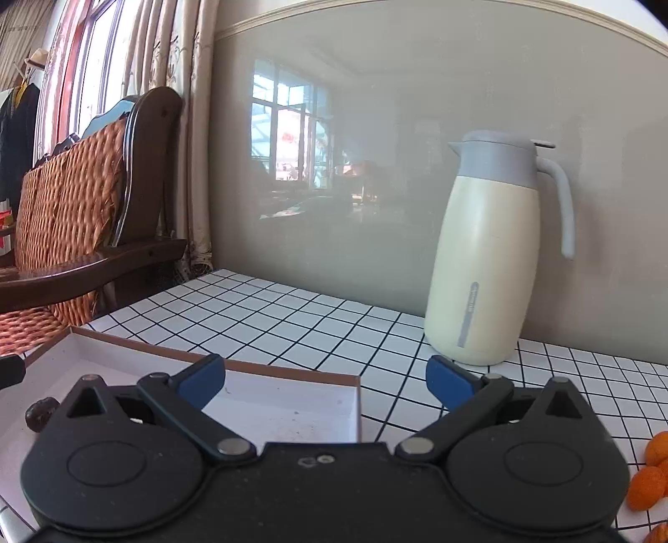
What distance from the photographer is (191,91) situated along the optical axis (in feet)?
1.754

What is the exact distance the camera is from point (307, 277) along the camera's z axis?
0.588 m

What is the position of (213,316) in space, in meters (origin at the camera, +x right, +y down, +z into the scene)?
(-0.166, 0.048, 0.435)

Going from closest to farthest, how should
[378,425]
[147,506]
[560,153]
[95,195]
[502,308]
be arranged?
[147,506] < [378,425] < [502,308] < [560,153] < [95,195]

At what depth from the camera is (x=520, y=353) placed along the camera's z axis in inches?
14.20

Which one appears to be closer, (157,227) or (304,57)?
(304,57)

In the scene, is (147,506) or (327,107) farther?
(327,107)

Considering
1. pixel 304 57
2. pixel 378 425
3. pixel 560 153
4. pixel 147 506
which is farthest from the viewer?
pixel 304 57

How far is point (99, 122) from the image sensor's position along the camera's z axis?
62.6 centimetres

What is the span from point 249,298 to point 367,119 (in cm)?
35.3

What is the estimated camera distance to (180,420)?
0.205ft

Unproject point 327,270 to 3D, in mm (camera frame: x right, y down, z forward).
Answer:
(0, -24, 565)

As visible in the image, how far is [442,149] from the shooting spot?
41.9 cm

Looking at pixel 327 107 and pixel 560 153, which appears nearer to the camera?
pixel 560 153

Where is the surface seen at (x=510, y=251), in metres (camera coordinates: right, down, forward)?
(0.197, -0.035, 0.293)

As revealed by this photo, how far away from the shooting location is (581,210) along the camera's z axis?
0.339m

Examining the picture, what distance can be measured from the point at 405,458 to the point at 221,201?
2.204ft

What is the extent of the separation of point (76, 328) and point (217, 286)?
0.289 metres

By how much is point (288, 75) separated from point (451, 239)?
43.5 centimetres

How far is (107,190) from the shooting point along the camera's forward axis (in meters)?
0.507

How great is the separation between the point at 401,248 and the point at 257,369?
1.061ft

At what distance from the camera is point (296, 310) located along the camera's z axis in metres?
0.469

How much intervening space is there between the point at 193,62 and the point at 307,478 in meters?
0.751
